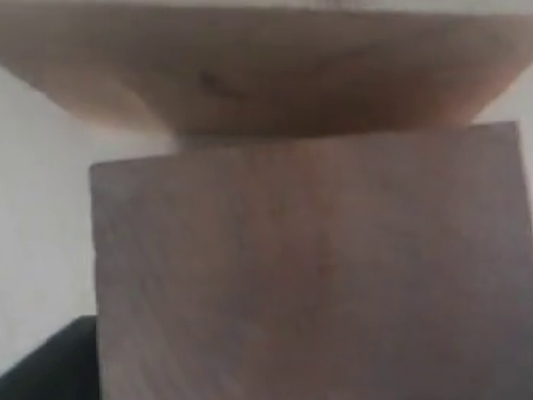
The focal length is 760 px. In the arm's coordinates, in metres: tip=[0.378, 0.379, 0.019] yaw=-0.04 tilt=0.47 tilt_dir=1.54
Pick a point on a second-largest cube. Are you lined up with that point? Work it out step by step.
Second-largest cube: at (321, 348)
Going straight down, the gripper lands at: (338, 362)
Gap right in the picture ≈ -0.002 m
Gap up in the picture ≈ 0.005 m
Picture right, in the arm's axes = (cos(yaw), sin(yaw)) = (cos(-0.04), sin(-0.04)) = (0.999, -0.040)
Picture up, in the arm's axes = (-sin(yaw), cos(yaw)) = (0.040, 0.999)
Move = gap right × picture right + gap up × picture up = -0.002 × (0.999, -0.040) + 0.005 × (0.040, 0.999) = (-0.002, 0.005) m
New position = tip + move = (0.378, 0.379) + (-0.002, 0.005) = (0.376, 0.384) m
Length of the move = √((-0.002)² + 0.005²) = 0.005 m
Lined up (within 0.02 m)? 0.005 < 0.02, so yes
